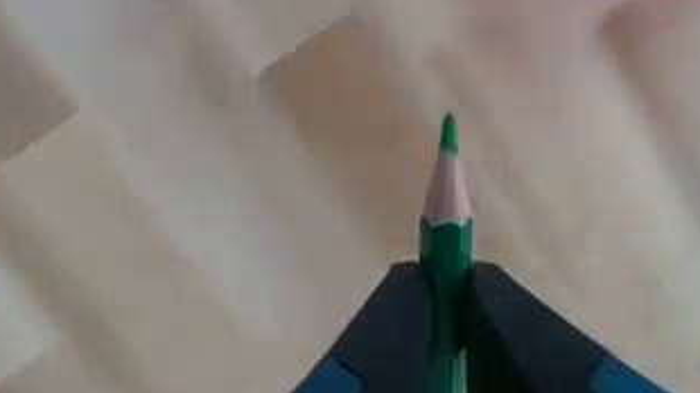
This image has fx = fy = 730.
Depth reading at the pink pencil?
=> Not found.
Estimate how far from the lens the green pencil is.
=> 4.0 in.
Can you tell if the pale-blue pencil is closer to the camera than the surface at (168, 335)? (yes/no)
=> Pale-blue pencil not found.
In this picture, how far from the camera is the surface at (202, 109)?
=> 8.0 in.
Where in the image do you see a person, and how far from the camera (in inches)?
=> Person not found.
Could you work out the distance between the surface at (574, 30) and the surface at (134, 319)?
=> 6.1 in.
